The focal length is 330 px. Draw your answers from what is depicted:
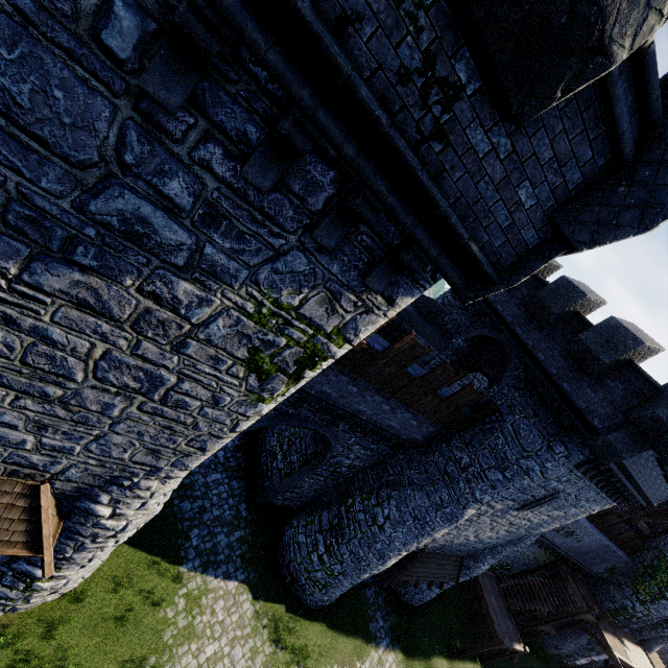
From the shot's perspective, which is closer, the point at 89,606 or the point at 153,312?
the point at 153,312

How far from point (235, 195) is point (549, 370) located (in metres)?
12.9

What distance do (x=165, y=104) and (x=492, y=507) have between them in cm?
1588

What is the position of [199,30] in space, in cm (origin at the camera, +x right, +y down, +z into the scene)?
(-99, -224, 246)

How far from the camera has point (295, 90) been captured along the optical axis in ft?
9.02

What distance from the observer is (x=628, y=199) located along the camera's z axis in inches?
143

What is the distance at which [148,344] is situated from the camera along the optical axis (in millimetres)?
4820

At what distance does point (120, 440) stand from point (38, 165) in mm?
4888

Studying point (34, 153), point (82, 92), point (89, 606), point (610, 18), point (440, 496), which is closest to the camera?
point (610, 18)

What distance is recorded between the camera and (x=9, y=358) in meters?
4.57

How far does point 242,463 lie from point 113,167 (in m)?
17.1

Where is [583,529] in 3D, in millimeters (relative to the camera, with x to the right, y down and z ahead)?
(16594, 12991, 22172)

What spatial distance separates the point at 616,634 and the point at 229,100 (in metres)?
41.4

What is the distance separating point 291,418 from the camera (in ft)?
40.5

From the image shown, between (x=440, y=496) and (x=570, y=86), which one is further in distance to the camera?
(x=440, y=496)

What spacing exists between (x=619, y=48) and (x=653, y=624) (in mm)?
45911

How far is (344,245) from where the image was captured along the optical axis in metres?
4.28

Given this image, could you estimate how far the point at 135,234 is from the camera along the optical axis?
373 cm

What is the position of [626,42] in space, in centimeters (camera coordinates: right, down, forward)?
(212, -211, 241)

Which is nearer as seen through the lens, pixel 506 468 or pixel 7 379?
pixel 7 379

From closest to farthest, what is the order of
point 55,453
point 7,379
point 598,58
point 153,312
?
point 598,58 < point 153,312 < point 7,379 < point 55,453

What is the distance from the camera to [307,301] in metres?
4.77

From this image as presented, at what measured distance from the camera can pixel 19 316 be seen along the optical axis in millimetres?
4168
